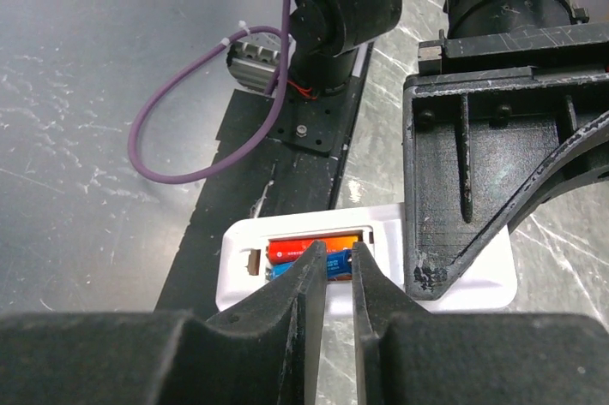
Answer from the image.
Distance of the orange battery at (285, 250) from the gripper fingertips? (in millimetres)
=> Approx. 27 millimetres.
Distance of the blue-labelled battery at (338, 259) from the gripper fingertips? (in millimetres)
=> Approx. 4 millimetres.
